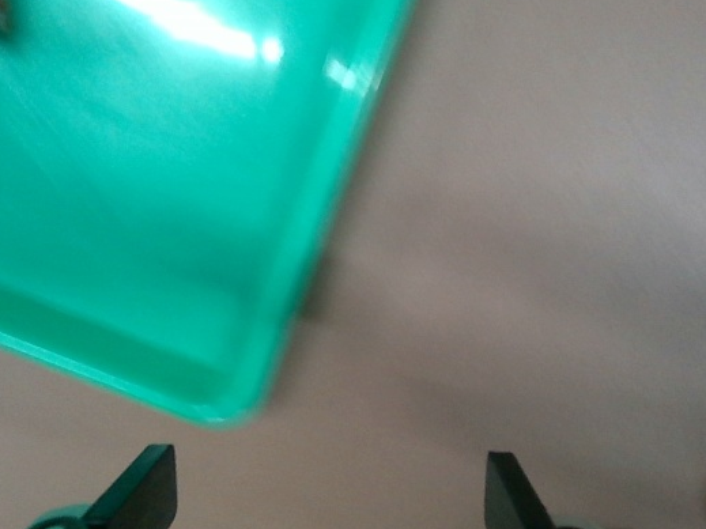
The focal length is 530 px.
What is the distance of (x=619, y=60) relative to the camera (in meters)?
0.228

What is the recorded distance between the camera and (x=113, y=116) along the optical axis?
0.828 feet

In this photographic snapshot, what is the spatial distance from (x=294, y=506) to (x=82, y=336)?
0.152 meters

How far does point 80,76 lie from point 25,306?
123 millimetres

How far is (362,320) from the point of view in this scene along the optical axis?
0.270 meters

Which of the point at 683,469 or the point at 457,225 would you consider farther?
the point at 683,469

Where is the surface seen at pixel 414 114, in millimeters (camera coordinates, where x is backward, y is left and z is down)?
(-241, -28, -68)

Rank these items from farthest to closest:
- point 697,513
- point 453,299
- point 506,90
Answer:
point 697,513 → point 453,299 → point 506,90

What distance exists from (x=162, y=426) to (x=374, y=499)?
0.421 ft

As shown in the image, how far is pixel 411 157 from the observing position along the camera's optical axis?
0.246 m

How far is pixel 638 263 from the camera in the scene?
250 millimetres

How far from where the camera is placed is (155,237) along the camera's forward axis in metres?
0.267

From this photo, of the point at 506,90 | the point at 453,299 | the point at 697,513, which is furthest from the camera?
the point at 697,513

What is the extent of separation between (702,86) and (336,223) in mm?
173

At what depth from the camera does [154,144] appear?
254mm

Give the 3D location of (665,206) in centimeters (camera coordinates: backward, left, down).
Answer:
(-24.2, -14.6, -2.7)

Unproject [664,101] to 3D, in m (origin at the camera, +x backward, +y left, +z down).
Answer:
(-0.230, -0.138, -0.072)

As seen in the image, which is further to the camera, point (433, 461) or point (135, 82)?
point (433, 461)

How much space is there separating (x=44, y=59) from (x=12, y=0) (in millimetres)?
26

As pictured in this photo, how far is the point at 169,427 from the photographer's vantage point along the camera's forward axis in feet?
0.975

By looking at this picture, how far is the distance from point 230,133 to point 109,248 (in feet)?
0.288

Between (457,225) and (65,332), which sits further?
(65,332)

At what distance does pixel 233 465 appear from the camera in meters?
0.300
